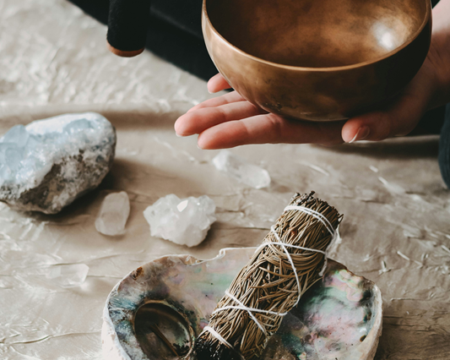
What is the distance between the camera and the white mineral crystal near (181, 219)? Seen from the camera, the white mineral crystal near (181, 219) lies at a depth of 40.8 centimeters.
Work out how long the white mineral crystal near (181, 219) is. In the real world, the longest dimension of the white mineral crystal near (181, 219) is about 4.3 centimeters.
